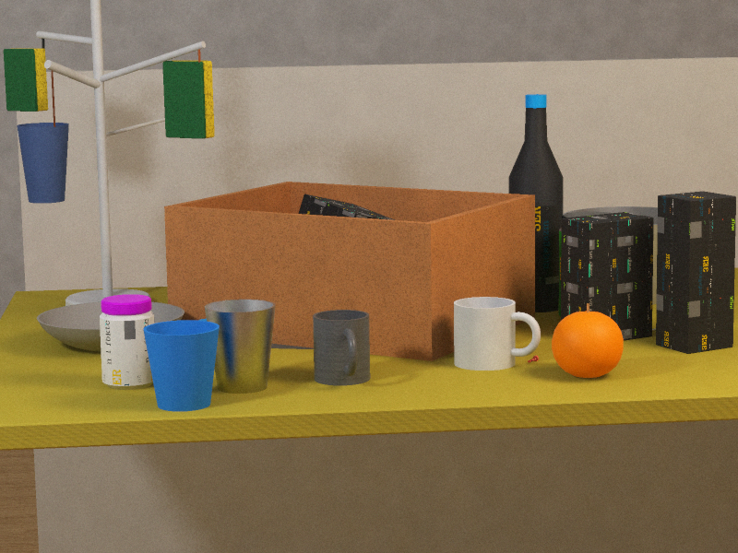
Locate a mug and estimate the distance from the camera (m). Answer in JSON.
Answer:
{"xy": [489, 334], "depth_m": 2.049}

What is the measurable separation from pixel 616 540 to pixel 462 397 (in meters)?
1.235

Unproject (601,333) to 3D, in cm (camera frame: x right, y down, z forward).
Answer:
(26.7, 6.5, 197.6)

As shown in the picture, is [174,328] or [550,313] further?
[550,313]

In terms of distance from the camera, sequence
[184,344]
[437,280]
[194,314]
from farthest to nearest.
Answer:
1. [194,314]
2. [437,280]
3. [184,344]

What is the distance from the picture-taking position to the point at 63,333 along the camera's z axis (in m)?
2.153

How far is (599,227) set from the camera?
2.165 metres

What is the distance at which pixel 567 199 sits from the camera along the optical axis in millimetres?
2952

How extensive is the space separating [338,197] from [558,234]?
0.324 metres

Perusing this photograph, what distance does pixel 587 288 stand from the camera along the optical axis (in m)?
2.175

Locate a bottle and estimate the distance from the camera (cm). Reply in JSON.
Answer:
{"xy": [547, 193], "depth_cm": 237.6}

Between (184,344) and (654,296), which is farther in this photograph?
(654,296)

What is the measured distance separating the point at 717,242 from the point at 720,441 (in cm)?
100.7

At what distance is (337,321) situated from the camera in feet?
6.496

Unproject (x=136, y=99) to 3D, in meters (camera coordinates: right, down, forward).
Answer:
(-0.385, -0.294, 2.849)

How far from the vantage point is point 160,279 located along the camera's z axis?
2905mm

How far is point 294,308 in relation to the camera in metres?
2.197

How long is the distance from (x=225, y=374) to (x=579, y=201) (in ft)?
3.772

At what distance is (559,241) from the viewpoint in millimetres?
2331
